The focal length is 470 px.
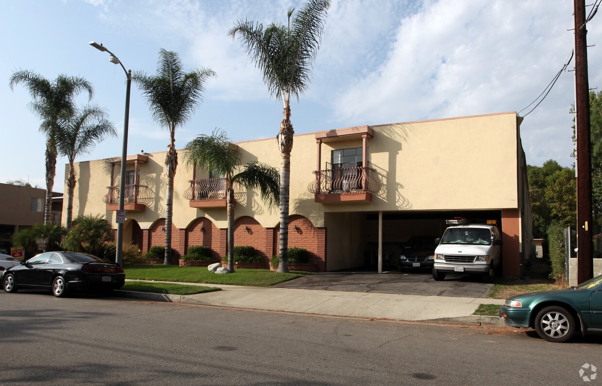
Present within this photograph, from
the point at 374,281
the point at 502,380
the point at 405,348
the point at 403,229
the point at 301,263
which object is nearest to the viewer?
the point at 502,380

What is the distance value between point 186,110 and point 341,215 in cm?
880

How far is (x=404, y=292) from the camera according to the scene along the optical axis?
13.7 metres

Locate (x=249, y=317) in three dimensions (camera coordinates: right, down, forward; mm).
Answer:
(-1126, 2745, 10445)

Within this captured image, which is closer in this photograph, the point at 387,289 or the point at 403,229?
the point at 387,289

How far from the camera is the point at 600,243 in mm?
26344

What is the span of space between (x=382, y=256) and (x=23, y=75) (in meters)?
21.4

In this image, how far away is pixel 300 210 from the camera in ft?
66.1

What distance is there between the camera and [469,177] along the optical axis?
16953 mm

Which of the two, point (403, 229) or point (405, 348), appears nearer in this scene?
point (405, 348)

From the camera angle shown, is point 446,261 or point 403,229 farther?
point 403,229

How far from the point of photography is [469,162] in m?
17.0

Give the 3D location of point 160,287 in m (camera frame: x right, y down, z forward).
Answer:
(-4.41, 2.95, 14.81)

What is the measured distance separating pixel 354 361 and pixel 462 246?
31.6 ft

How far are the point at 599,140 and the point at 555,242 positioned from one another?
59.0 ft

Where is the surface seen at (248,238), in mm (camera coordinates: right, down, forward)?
(-2387, 2055, 21531)

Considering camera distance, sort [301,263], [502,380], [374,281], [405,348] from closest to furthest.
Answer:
[502,380] → [405,348] → [374,281] → [301,263]

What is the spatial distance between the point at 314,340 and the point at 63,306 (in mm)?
6929

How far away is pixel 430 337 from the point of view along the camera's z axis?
27.4 feet

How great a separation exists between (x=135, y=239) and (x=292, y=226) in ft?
36.6

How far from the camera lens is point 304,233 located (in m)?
20.1

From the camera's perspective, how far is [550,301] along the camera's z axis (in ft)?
26.0

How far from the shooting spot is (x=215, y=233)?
22.5 metres
